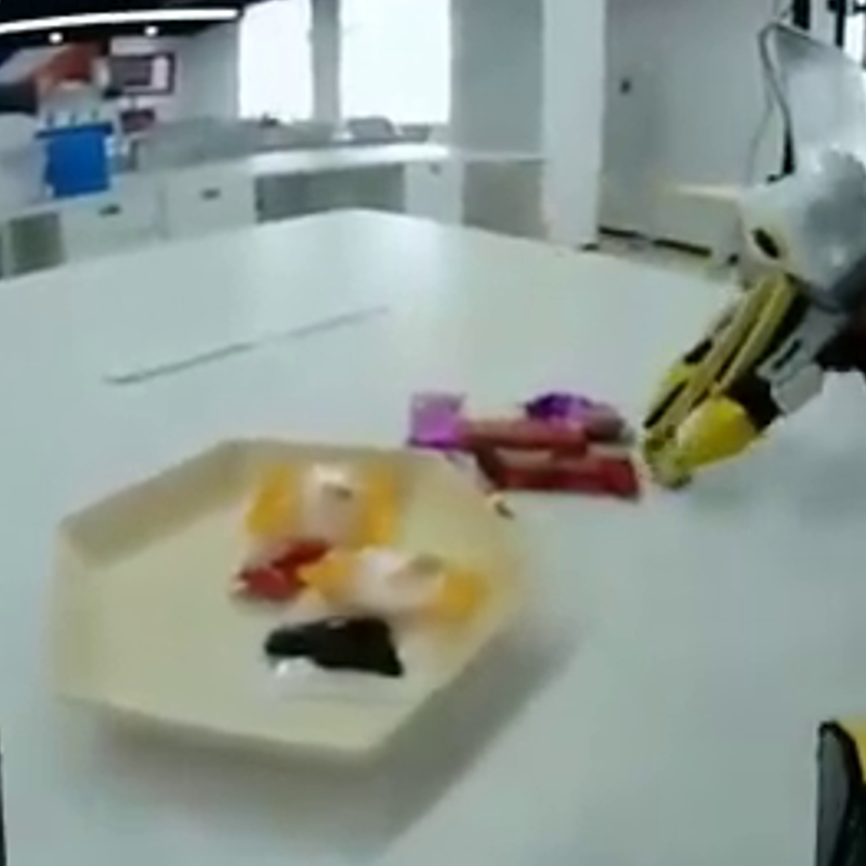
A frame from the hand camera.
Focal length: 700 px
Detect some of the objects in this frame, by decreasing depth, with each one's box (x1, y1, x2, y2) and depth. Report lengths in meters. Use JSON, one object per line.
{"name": "monitor screen", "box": [105, 53, 175, 95], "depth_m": 4.567}
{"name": "blue box", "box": [43, 125, 112, 198], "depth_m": 2.208}
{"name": "purple wrapped snack", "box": [524, 392, 626, 441], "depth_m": 0.449}
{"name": "purple wrapped snack", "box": [408, 392, 464, 451], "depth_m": 0.444}
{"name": "red snack bar", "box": [461, 418, 589, 454], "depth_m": 0.438}
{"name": "red snack bar", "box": [474, 451, 639, 501], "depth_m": 0.394}
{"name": "yellow wrapped snack", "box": [247, 464, 398, 550], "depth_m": 0.333}
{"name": "yellow wrapped snack", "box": [300, 547, 487, 622], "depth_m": 0.284}
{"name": "beige hexagonal tray", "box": [49, 441, 524, 761], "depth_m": 0.277}
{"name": "black wrapped candy", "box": [263, 616, 405, 678], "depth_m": 0.261}

